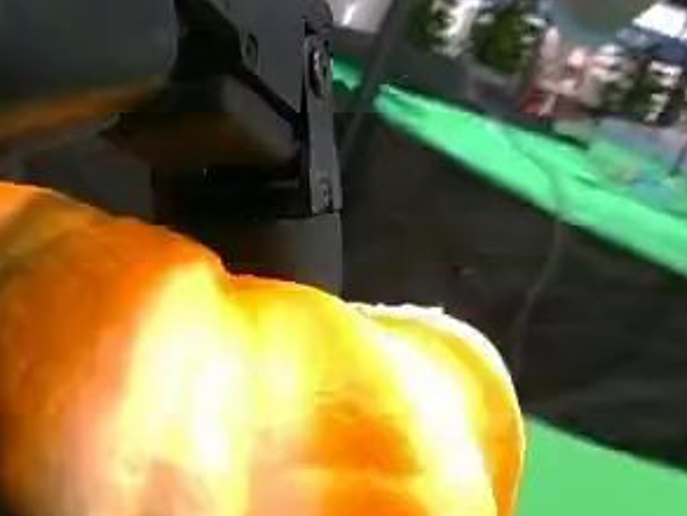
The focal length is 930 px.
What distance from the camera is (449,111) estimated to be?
1038 millimetres

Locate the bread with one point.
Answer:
(230,458)

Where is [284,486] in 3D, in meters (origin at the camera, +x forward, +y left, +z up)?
(0.105, 0.007, -0.026)

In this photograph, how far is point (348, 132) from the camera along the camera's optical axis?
967 mm

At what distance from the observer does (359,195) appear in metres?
0.989

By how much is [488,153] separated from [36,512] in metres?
0.928

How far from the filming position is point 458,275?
100.2 centimetres

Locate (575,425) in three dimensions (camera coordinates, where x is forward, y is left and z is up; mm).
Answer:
(1031, -246, -183)

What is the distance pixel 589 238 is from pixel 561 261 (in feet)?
0.116

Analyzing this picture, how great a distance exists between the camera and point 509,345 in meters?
1.015

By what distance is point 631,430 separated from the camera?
102.8 centimetres

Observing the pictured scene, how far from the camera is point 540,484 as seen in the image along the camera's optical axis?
46.2 cm

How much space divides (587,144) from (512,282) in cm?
45.6

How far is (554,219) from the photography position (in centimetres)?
98.3
